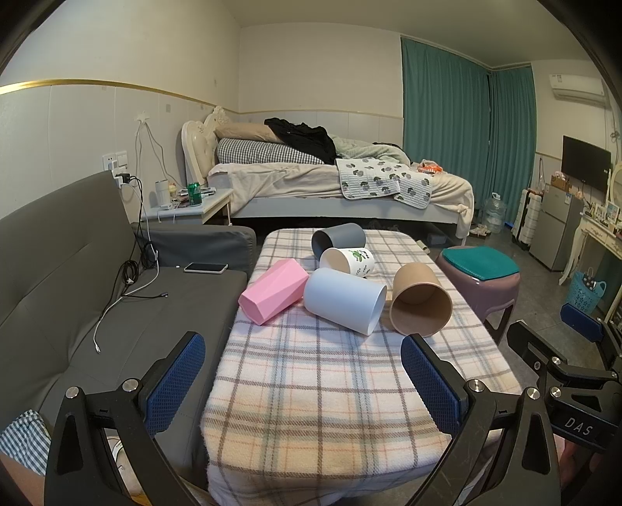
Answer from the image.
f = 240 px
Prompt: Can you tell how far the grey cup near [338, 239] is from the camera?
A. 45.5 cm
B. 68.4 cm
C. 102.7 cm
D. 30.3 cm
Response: A

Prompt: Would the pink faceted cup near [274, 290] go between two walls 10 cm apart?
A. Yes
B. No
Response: A

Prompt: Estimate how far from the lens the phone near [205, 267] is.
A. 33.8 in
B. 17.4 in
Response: A

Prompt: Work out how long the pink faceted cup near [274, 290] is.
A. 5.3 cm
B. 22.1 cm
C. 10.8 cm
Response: C

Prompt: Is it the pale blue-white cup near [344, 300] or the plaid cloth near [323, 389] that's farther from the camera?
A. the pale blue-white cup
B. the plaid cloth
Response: A

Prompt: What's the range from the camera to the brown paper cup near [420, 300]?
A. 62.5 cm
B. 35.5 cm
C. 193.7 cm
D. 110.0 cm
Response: B

